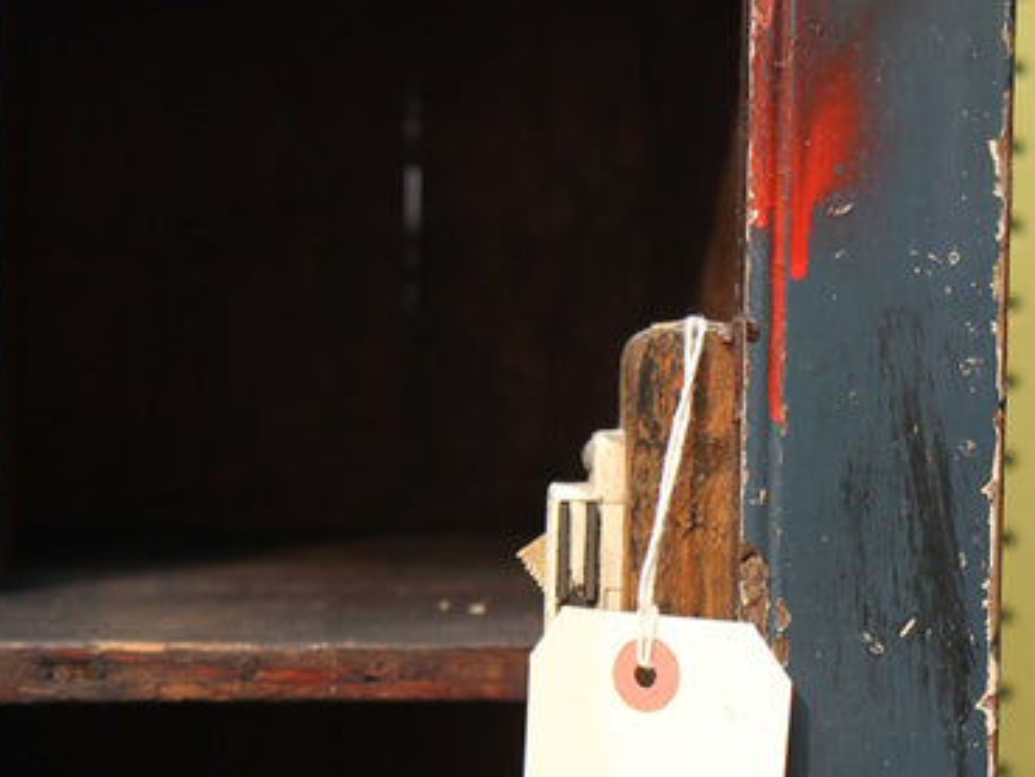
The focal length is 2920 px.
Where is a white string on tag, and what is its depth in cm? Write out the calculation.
Position in the image: (666, 495)
Opposite edges: (638, 674), (697, 315)
Apparent span = √((697 − 638)² + (674 − 315)²) = 364 px
Physical span ≈ 6.5 cm
Depth = focal length × physical span ÷ apparent span = 2920 × 6.5 ÷ 364 = 52.1 cm
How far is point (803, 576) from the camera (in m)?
0.528
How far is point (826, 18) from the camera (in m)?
0.523
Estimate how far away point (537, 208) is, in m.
0.744
